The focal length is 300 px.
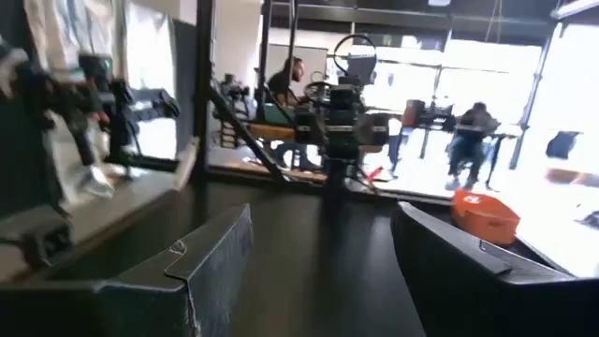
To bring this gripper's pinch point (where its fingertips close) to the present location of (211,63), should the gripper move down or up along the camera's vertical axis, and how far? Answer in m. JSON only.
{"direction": "up", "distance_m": 0.292}

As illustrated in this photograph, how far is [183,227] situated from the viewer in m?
0.540

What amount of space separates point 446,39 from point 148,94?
13.703 feet

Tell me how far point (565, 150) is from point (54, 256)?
4.929 m

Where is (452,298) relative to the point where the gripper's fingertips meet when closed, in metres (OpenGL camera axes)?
(0.027, -0.013, 0.036)

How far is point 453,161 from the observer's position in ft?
11.898

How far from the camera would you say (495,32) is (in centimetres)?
389.1

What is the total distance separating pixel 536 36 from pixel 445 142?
6.124 feet

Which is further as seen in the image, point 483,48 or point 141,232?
point 483,48

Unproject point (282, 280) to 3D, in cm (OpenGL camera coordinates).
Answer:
(-2.3, -15.4, -41.9)

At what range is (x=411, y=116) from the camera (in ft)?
12.137

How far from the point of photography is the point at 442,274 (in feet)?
0.251

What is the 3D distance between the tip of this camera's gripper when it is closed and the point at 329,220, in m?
0.534

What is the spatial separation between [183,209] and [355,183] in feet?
1.403

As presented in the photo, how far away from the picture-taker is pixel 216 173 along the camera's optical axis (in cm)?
82.9

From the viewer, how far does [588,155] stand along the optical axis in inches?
141.42

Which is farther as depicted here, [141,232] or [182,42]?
[182,42]

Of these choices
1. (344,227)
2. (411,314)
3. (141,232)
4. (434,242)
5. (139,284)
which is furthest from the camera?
(344,227)

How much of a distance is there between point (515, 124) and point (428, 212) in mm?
4111

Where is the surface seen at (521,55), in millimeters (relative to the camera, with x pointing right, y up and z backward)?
(2858, 1451, -3856)

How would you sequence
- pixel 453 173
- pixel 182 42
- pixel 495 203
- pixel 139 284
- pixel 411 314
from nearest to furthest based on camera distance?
pixel 139 284 → pixel 411 314 → pixel 495 203 → pixel 182 42 → pixel 453 173

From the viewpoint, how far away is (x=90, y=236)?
47.4cm

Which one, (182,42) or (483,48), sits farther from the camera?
(483,48)

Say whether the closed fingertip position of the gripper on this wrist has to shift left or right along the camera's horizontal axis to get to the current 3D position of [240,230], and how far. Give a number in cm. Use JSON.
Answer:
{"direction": "left", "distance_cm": 2.8}

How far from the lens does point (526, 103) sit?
3920 millimetres

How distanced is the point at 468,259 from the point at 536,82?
4.944m

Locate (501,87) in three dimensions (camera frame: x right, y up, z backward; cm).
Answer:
(265.1, 106.6, -394.7)
